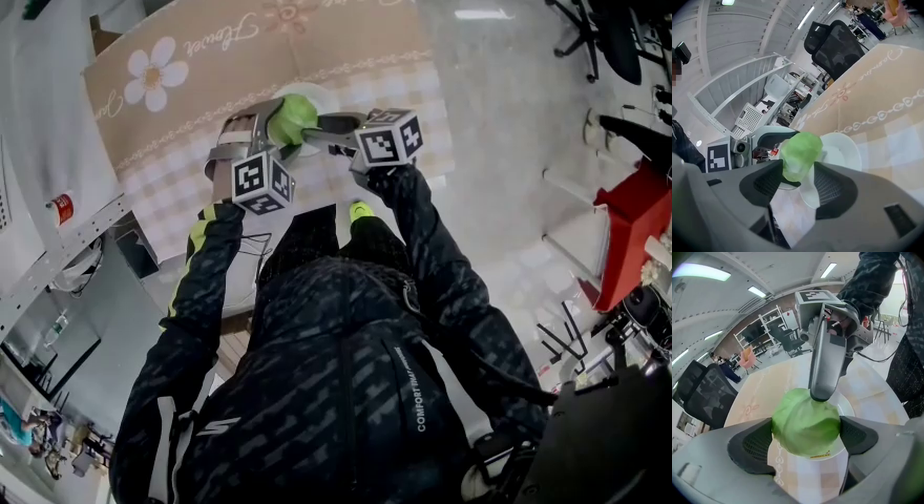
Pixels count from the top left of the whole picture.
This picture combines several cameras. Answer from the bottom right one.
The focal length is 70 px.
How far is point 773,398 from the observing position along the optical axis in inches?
8.95

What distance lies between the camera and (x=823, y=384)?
7.0 cm

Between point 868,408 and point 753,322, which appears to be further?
point 753,322

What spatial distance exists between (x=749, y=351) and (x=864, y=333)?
3.466m

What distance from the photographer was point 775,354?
3191mm

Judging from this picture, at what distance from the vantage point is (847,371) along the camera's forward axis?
0.194 m

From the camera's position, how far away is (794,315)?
2956mm

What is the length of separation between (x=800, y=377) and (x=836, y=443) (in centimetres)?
20.5

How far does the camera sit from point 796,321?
10.357 ft

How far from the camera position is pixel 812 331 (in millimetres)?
112

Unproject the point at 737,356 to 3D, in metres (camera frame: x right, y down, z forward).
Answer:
(-4.275, -1.513, 4.405)

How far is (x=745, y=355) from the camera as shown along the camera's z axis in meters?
2.660

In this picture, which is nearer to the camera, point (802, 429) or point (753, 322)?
point (802, 429)

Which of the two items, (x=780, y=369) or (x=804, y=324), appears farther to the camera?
(x=780, y=369)

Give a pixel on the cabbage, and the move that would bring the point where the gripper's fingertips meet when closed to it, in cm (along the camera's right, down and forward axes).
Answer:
[806, 422], offset (-1.0, -1.7, -5.0)

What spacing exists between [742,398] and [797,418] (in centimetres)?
35.1

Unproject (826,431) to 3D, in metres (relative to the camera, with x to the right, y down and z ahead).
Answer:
(0.025, 0.049, 0.055)

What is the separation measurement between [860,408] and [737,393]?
0.841m
